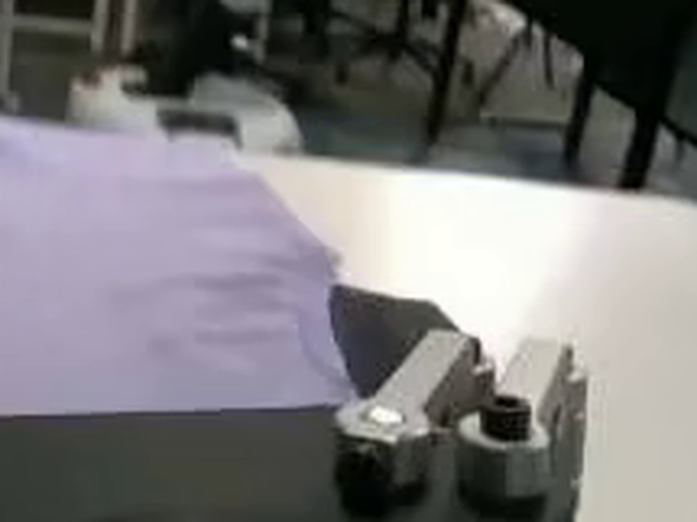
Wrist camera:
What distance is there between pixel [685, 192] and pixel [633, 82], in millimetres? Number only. 1080
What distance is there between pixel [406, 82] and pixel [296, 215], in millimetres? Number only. 3468
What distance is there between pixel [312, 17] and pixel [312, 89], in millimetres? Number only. 332
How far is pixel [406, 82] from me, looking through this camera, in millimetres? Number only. 4023
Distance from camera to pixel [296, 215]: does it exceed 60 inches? No.
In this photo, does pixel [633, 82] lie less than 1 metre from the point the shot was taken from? No.
